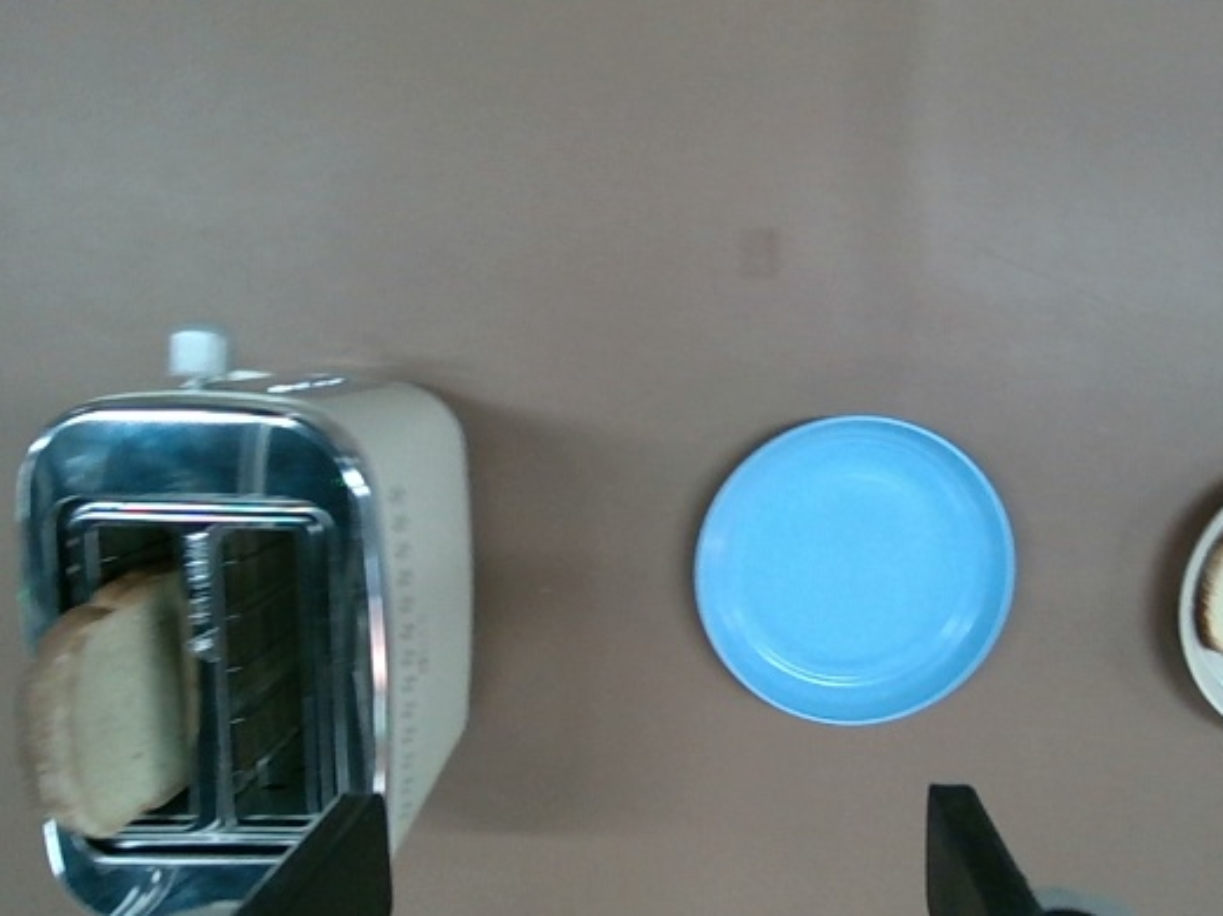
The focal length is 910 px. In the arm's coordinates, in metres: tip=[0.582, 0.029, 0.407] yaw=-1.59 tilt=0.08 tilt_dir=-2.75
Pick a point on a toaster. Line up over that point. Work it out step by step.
Toaster: pixel (303, 501)
Going straight down, the gripper lands at: (683, 459)
Error right in the picture ≈ -0.159 m
Error up in the picture ≈ 0.014 m, ignoring height (the point only appears below the landing spot because of the viewpoint)
Picture right, in the arm's axes = (cos(yaw), sin(yaw)) = (cos(-1.59), sin(-1.59)) = (-0.019, -1.000)
Picture up, in the arm's axes = (-sin(yaw), cos(yaw)) = (1.000, -0.019)
Move = error right · picture right + error up · picture up = -0.159 · (-0.019, -1.000) + 0.014 · (1.000, -0.019) = (0.017, 0.159) m
New position = tip + move = (0.582, 0.029) + (0.017, 0.159) = (0.599, 0.188) m
Distance to move = √(0.017² + 0.159²) = 0.160 m
Lined up already (within 0.02 m)? 0.160 ≥ 0.02, so no
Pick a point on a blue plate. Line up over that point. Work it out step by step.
Blue plate: pixel (857, 555)
Going straight down, the gripper lands at: (683, 459)
Error right in the picture ≈ 0.109 m
Error up in the picture ≈ -0.063 m
Picture right, in the arm's axes = (cos(yaw), sin(yaw)) = (cos(-1.59), sin(-1.59)) = (-0.019, -1.000)
Picture up, in the arm's axes = (-sin(yaw), cos(yaw)) = (1.000, -0.019)
Move = error right · picture right + error up · picture up = 0.109 · (-0.019, -1.000) + (-0.063) · (1.000, -0.019) = (-0.065, -0.108) m
New position = tip + move = (0.582, 0.029) + (-0.065, -0.108) = (0.517, -0.079) m
Distance to move = √((-0.065)² + (-0.108)²) = 0.126 m
Lined up already (within 0.02 m)? 0.126 ≥ 0.02, so no
